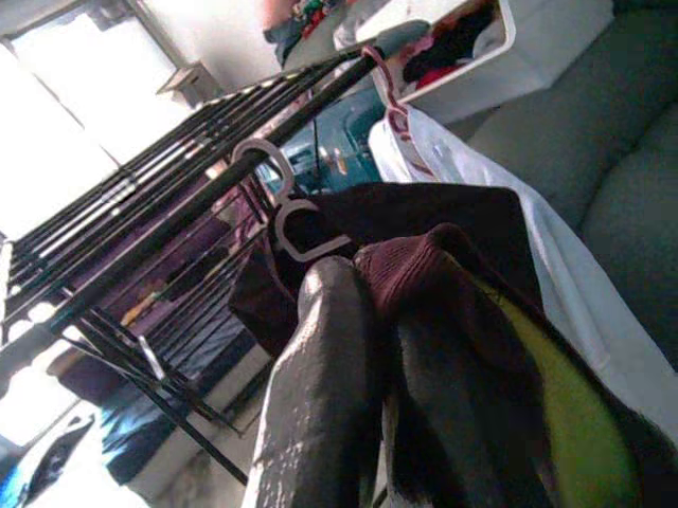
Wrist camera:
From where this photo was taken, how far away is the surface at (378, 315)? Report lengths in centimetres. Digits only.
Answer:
7.0
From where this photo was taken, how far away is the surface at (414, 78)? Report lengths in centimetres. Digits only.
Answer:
88.6
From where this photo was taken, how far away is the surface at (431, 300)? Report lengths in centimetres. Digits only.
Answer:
7.0
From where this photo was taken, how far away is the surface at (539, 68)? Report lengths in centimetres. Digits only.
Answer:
72.8
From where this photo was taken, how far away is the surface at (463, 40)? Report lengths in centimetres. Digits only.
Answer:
79.0
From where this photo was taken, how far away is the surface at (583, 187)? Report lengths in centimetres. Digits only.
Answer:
64.9
